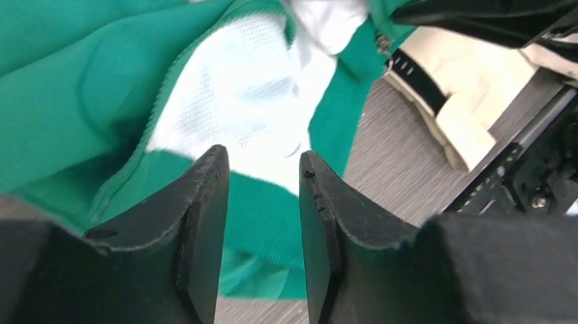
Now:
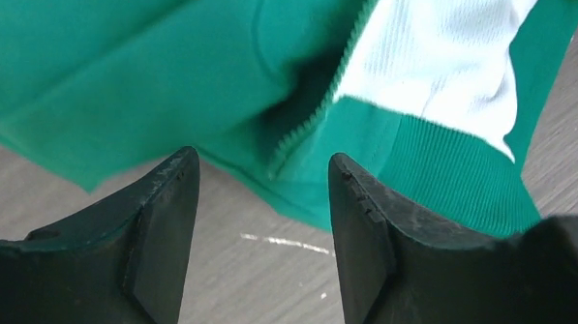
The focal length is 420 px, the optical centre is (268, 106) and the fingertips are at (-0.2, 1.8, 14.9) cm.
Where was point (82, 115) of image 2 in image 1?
out of view
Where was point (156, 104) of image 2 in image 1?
out of view
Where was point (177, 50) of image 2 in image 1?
[8, 105]
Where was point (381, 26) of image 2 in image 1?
[190, 93]
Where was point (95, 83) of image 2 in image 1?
out of view
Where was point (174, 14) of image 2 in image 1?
[8, 76]
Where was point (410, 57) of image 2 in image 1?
[216, 119]
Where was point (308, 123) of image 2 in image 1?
[124, 168]
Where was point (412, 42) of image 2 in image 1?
[216, 106]
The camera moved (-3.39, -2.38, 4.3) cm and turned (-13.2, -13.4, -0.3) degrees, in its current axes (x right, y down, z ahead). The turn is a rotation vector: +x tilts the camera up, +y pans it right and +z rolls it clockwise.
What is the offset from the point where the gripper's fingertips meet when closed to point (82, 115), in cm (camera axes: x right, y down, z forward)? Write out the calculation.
Match in image 1: out of view, so can't triangulate
Depth by eye ≈ 14.4 cm
Right of the camera = (x - centre x) · depth / focal length = (82 - 268) · 14.4 / 420 = -6.4 cm
Down from the camera = (y - centre y) · depth / focal length = (115 - 106) · 14.4 / 420 = 0.3 cm
Offset = (right, down, depth) - fingertips = (-6.4, 0.3, 14.4) - (-0.2, 1.8, 14.9) = (-6.2, -1.5, -0.5) cm
Between the fingers? no
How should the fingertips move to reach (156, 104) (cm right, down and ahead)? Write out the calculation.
Match in image 1: out of view, so can't triangulate
Depth by eye ≈ 14.8 cm
Right of the camera = (x - centre x) · depth / focal length = (156 - 268) · 14.8 / 420 = -3.9 cm
Down from the camera = (y - centre y) · depth / focal length = (104 - 106) · 14.8 / 420 = -0.1 cm
Offset = (right, down, depth) - fingertips = (-3.9, -0.1, 14.8) - (-0.2, 1.8, 14.9) = (-3.7, -1.9, -0.1) cm
Between the fingers? maybe
